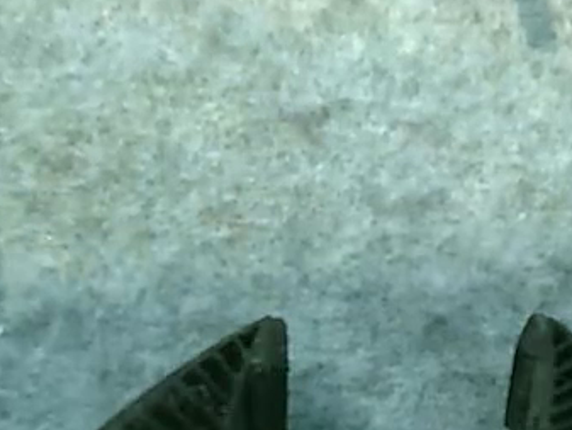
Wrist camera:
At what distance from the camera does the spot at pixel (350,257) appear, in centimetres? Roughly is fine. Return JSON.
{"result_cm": 13}
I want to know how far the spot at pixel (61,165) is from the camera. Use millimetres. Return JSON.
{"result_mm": 131}
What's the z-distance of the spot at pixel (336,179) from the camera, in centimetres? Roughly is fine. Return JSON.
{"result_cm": 13}
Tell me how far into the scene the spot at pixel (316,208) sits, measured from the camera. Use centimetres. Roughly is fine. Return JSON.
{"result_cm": 13}
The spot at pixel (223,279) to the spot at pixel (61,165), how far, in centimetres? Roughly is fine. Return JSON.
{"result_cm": 3}
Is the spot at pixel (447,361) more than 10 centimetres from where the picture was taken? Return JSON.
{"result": true}
